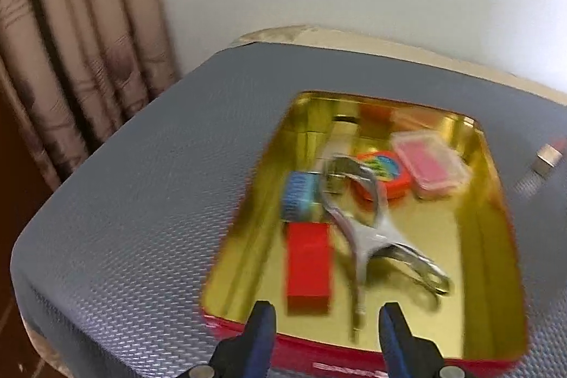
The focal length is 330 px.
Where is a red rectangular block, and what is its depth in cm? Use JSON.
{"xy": [309, 270], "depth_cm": 22.0}
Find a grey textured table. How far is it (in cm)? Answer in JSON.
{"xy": [131, 193], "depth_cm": 29.2}
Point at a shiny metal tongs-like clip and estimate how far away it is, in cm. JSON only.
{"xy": [370, 231], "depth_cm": 22.3}
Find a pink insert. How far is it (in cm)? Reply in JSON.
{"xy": [432, 168], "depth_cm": 28.5}
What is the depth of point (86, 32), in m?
0.465
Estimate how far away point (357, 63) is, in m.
0.484
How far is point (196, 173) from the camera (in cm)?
31.0
